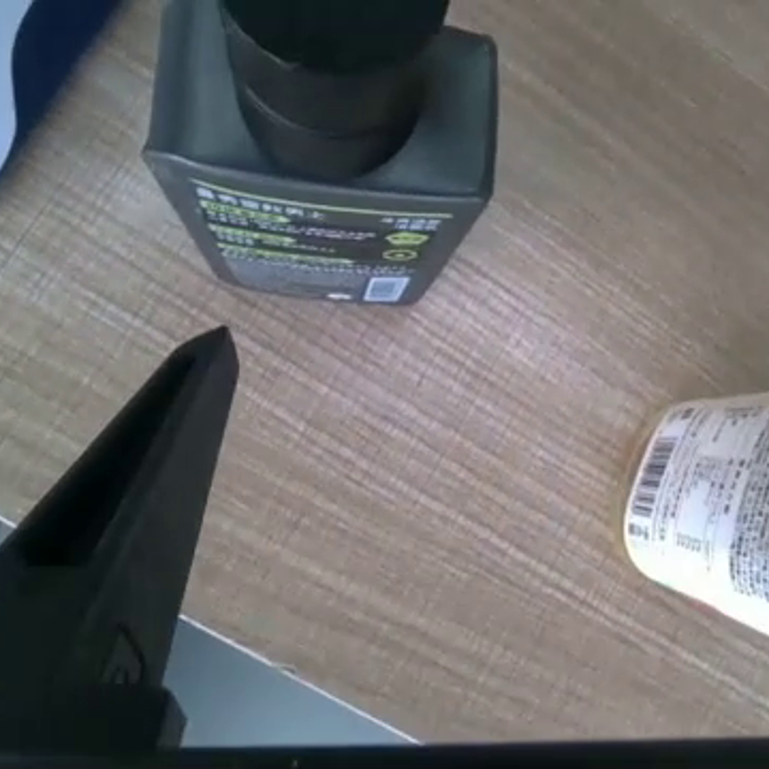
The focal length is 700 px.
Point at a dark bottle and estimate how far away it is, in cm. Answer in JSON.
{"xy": [319, 150], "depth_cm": 11.5}
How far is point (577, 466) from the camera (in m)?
0.239
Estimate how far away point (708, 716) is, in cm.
24.4
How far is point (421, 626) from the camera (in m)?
0.227
